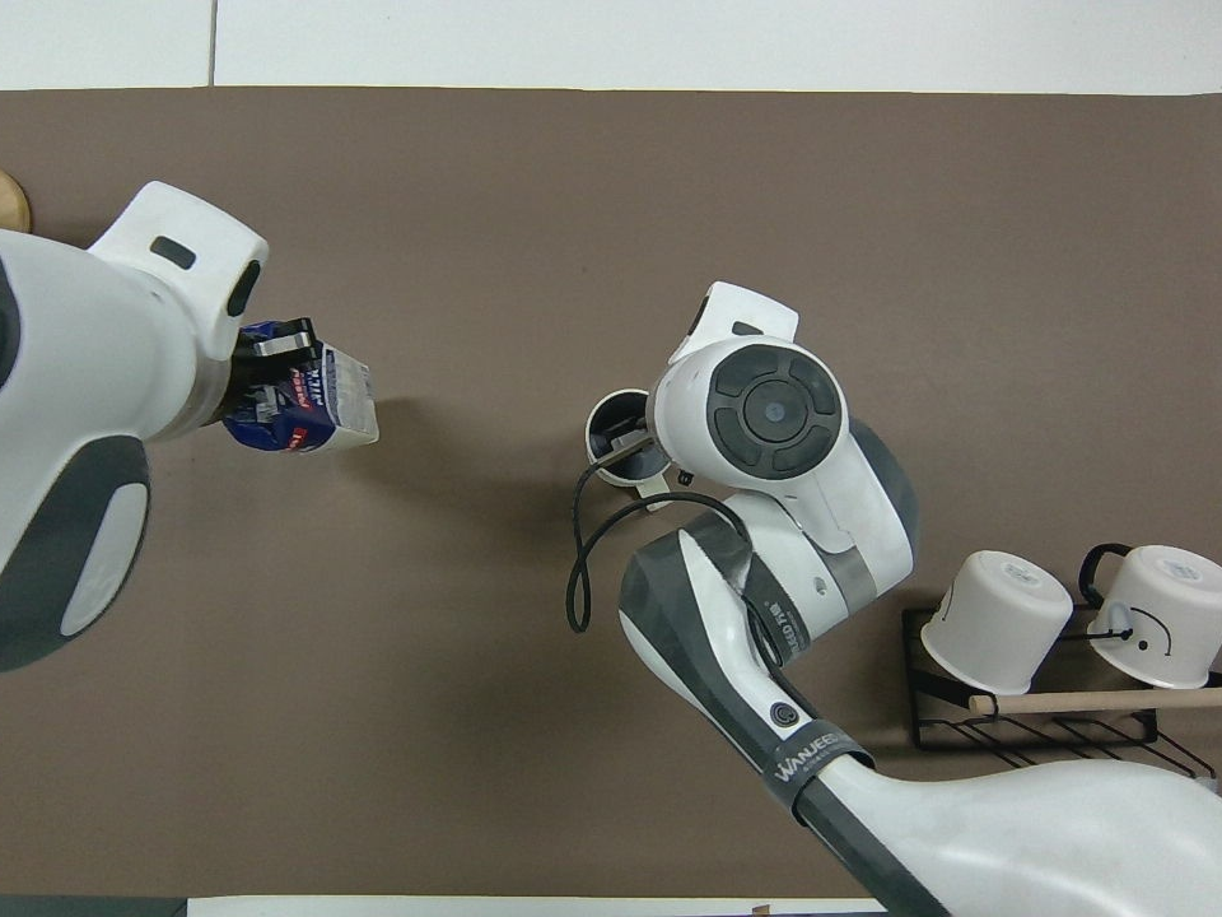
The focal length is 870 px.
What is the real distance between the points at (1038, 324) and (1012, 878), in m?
0.669
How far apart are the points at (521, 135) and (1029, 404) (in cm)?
57.5
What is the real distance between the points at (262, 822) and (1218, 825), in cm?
74.7
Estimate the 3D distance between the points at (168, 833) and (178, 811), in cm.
2.2
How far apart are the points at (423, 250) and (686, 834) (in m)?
0.622
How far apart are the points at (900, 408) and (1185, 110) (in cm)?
42.9
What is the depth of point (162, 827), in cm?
81.0
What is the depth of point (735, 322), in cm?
58.2
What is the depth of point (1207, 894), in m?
0.319
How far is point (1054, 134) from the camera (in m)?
0.886
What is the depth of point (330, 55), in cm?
90.6
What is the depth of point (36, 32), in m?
0.915
